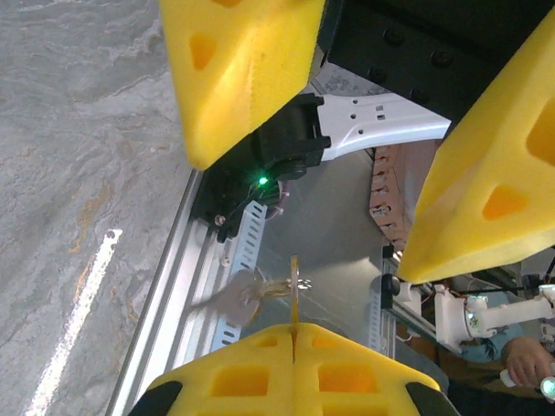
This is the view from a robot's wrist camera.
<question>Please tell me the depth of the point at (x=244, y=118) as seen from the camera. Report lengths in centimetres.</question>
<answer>Roughly 7.8 centimetres.</answer>
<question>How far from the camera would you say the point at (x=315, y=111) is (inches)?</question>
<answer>Roughly 15.1 inches.</answer>
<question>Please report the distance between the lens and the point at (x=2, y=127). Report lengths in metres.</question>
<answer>Roughly 0.296 metres.</answer>
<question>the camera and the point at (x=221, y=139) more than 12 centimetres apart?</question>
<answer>No.</answer>
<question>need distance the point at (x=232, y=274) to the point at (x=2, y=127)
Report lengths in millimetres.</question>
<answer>Roughly 274 millimetres.</answer>
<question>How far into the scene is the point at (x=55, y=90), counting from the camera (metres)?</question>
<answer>Roughly 0.333 metres.</answer>
